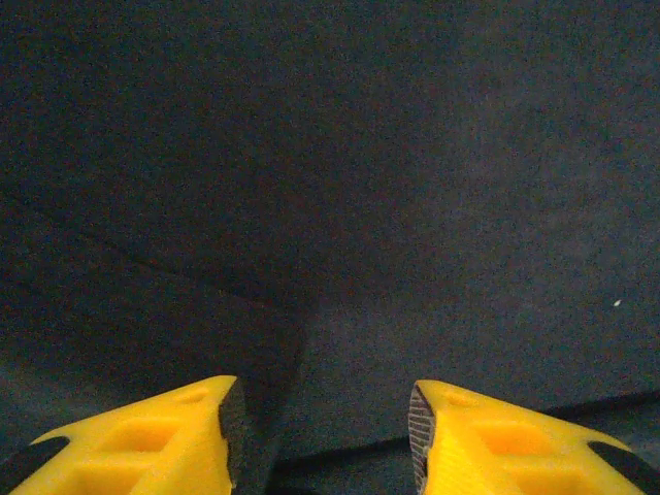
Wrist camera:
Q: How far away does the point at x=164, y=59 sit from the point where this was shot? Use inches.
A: 5.0 inches
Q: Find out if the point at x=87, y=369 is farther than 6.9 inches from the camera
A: no
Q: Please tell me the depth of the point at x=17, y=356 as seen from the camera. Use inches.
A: 5.2 inches
